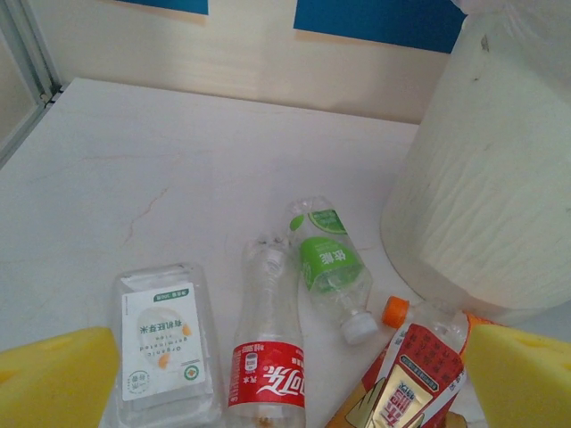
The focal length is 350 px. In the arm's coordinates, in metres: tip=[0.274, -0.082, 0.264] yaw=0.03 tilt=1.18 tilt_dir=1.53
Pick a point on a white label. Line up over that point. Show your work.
White label: pixel (163, 358)
Where the gripper would land: below the picture
Offset right in the picture ≈ -0.068 m
Offset up in the picture ≈ 0.059 m
Picture right, in the arm's axes = (cos(yaw), sin(yaw)) = (cos(0.03), sin(0.03)) = (1.000, 0.030)
Picture up, in the arm's axes = (-sin(yaw), cos(yaw)) = (-0.030, 1.000)
Move = offset right * picture right + offset up * picture up = -0.068 * (1.000, 0.030) + 0.059 * (-0.030, 1.000) = (-0.070, 0.057) m
Goal = tip + move = (0.274, -0.082) + (-0.070, 0.057) = (0.204, -0.025) m
Length of the move = sqrt((-0.070)^2 + 0.057^2) = 0.090 m
Lined up already (within 0.02 m)? 0.090 >= 0.02, so no
